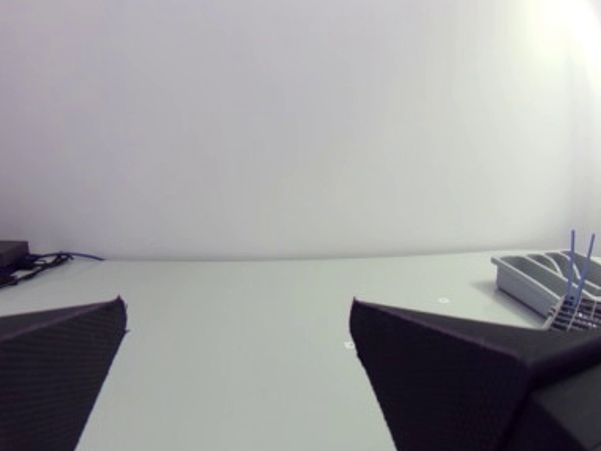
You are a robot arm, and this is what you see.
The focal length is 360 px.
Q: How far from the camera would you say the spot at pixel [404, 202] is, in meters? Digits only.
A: 0.840
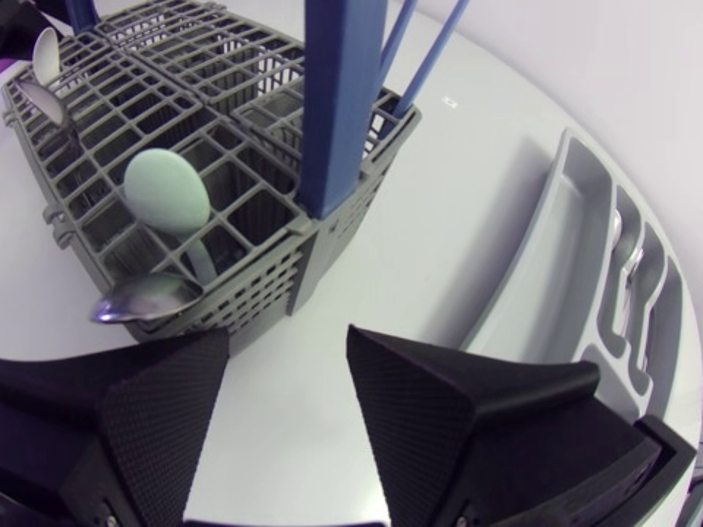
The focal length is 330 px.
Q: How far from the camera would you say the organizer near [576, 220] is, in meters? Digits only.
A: 0.328
